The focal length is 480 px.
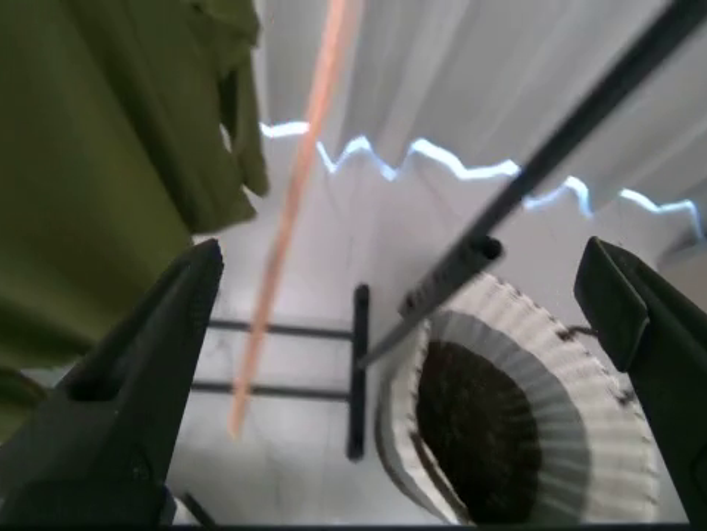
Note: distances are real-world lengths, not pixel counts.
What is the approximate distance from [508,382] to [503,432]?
0.461ft

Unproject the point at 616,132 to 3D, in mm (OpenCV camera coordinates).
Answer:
(642, -326, 1132)

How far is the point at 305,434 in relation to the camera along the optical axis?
1066 millimetres

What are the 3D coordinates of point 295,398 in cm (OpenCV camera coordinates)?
(-13.3, 30.4, 108.7)

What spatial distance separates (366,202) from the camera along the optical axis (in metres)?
1.28

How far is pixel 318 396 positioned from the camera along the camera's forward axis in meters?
1.10

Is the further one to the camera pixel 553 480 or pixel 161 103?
pixel 553 480

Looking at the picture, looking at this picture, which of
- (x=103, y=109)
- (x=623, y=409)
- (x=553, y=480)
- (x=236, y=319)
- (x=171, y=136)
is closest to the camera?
(x=103, y=109)

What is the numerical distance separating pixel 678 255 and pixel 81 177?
1.53m

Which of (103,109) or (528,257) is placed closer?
(103,109)

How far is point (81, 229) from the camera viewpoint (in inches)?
14.54

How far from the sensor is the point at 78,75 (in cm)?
30.3

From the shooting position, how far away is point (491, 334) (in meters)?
0.91

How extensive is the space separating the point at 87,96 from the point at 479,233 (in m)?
0.33

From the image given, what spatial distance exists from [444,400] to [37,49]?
3.426 feet

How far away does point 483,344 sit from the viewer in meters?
0.96

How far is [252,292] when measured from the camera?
1159 mm

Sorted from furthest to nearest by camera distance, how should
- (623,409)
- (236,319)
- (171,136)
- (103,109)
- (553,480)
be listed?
(236,319), (553,480), (623,409), (171,136), (103,109)

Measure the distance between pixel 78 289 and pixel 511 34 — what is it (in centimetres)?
88.6

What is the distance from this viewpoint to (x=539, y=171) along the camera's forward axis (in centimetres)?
34.4

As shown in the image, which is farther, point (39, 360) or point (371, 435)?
point (371, 435)

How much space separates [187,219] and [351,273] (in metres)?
0.67

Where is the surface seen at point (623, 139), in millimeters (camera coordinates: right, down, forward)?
(674, -314, 1155)
